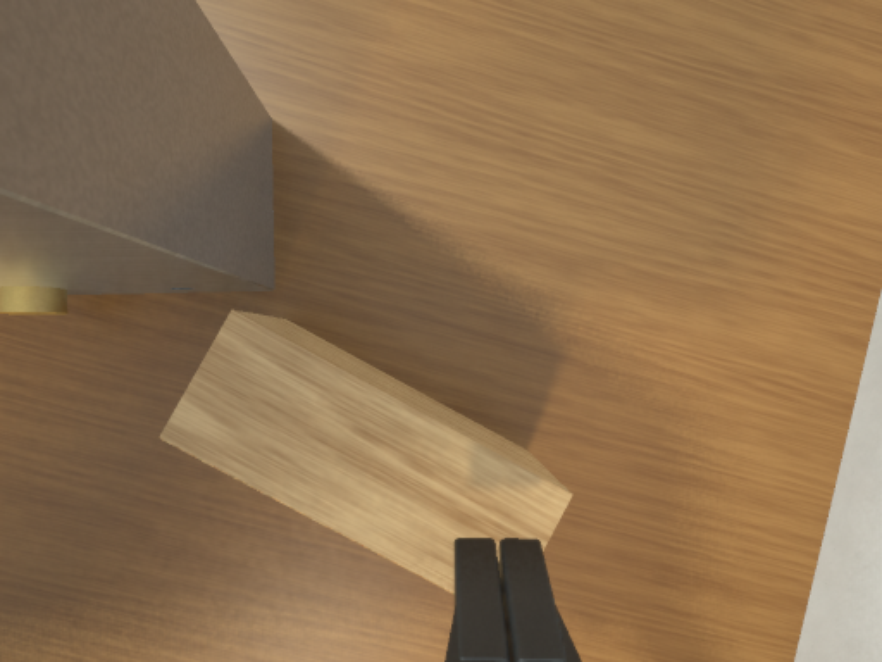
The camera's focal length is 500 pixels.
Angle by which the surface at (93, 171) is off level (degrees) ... 90
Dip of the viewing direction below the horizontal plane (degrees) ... 87
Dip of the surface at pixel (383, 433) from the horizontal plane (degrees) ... 0
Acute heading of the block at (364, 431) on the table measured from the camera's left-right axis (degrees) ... 29
